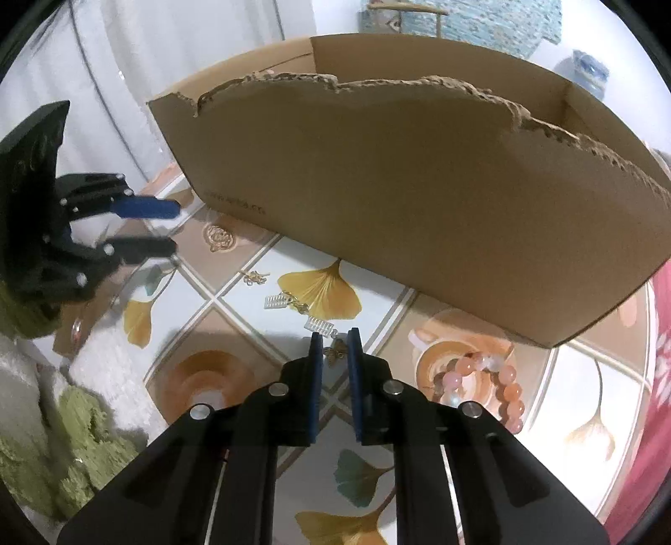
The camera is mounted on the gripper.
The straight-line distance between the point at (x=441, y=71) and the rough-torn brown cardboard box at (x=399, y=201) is 21.6 cm.
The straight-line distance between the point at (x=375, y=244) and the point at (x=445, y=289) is 4.3 cm.
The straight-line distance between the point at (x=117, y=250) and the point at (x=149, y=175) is 121.6 cm.
